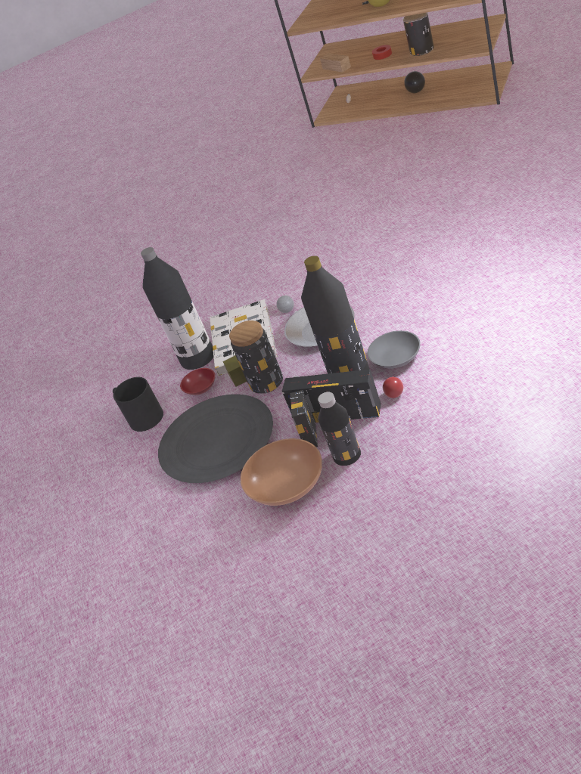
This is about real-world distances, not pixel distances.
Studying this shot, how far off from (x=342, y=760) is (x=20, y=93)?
3.65m

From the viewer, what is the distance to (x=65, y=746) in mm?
1398

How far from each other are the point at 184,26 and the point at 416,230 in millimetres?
2419

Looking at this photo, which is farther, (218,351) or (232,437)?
(218,351)

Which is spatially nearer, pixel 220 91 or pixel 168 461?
pixel 168 461

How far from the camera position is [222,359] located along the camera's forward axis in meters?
2.00

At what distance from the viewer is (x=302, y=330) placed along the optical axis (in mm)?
2030

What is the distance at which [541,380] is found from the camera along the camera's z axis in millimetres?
1689

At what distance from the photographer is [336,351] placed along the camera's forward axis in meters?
1.76

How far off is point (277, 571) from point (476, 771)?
489 mm

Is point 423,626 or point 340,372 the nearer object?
point 423,626

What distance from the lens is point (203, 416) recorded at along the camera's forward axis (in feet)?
6.23

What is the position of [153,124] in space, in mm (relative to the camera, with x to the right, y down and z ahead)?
(-519, -994, 3275)

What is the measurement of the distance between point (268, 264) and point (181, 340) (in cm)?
42.0

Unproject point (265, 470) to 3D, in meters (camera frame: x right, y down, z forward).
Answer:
(-0.049, 0.165, 1.714)

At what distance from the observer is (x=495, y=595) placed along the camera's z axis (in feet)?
4.50

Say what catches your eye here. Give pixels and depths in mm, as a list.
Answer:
- ball [285,304]: 2079 mm
- bowl [394,349]: 1882 mm

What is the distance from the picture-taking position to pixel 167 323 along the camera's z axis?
196.3 cm
